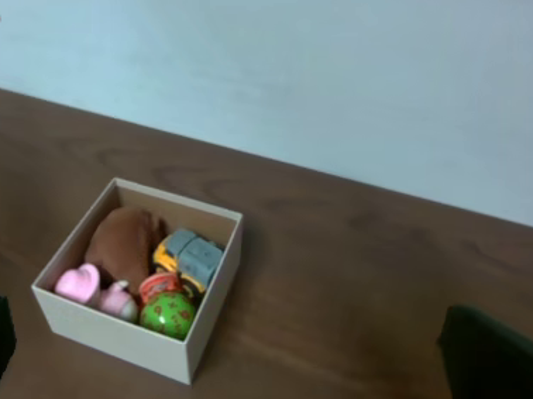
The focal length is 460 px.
Query: If the robot picked up the brown plush toy, which way would it have to carry it in the image to reach the green ball, down or up?
Result: down
Query: State which way the brown plush toy must move sideways for it to be horizontally centred in the photo.
Result: right
Query: is the brown plush toy less than 30 mm across
Result: no
Query: Toward which side of the image, left or right, must the green ball move to be horizontally centred?
Result: right
